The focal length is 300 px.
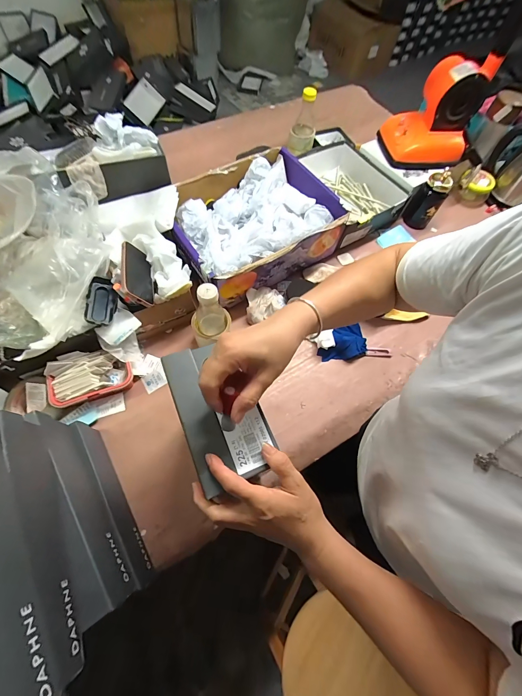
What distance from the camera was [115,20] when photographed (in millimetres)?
1894

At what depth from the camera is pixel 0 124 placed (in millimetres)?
1796

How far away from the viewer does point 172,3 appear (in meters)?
1.790

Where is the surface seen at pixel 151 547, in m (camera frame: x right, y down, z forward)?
(-0.199, 0.364, 0.541)

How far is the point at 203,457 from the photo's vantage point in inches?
13.07

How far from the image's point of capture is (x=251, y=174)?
0.775 m

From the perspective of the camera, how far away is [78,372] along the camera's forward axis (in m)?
0.613

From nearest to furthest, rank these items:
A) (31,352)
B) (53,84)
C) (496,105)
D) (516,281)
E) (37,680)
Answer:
(516,281) → (37,680) → (31,352) → (496,105) → (53,84)

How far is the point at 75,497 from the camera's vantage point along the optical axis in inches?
17.31

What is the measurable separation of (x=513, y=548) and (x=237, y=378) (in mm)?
248

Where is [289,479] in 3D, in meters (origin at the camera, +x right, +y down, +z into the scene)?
(0.032, 0.144, 0.324)

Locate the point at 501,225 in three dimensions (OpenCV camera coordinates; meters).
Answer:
(0.200, -0.102, 0.247)

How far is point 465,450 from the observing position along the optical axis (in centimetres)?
24.8

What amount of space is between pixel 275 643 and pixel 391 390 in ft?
2.181

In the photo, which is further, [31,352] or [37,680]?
[31,352]

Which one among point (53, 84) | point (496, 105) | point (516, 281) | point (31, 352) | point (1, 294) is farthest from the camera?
point (53, 84)

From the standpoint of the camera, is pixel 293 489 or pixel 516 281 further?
pixel 293 489

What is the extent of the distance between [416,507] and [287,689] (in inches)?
21.63

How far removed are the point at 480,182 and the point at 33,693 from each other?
1.458 m

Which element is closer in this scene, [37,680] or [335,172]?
[37,680]

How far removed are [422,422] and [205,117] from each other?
8.048 ft

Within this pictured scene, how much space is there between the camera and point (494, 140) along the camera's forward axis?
3.298 feet

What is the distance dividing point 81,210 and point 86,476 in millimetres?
546
